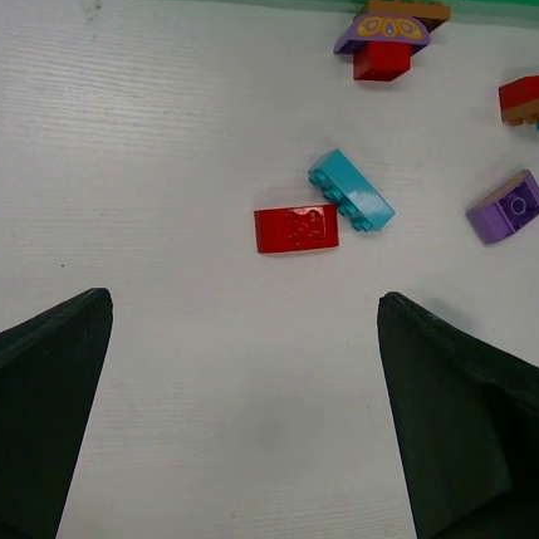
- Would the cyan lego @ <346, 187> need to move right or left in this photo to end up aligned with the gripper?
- Left.
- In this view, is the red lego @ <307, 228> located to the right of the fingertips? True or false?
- True.
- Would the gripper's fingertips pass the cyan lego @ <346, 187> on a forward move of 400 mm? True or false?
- True.
